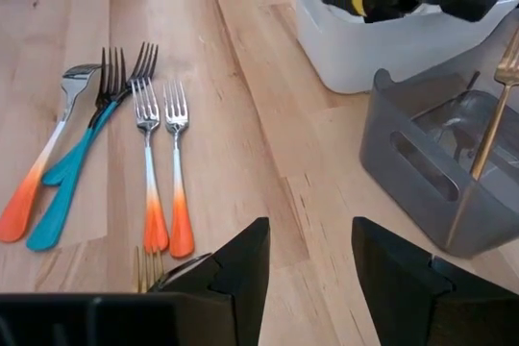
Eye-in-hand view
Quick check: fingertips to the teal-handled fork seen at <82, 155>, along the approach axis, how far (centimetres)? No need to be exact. 16 cm
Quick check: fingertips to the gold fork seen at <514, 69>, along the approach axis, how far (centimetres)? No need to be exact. 17 cm
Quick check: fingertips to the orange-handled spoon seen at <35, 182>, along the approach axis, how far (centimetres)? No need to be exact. 13 cm
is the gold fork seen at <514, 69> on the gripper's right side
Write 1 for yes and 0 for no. 1
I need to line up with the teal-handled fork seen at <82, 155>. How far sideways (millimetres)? left by 184 mm
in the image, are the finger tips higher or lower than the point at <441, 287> higher
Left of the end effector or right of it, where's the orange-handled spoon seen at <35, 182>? left
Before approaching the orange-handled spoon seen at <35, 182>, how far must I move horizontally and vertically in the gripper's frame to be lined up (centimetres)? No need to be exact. left by 21 cm, down by 4 cm
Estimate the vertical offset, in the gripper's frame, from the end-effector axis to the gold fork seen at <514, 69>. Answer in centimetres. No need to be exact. up by 5 cm
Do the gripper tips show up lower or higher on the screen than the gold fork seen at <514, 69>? lower
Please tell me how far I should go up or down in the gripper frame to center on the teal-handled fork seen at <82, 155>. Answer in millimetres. down by 21 mm
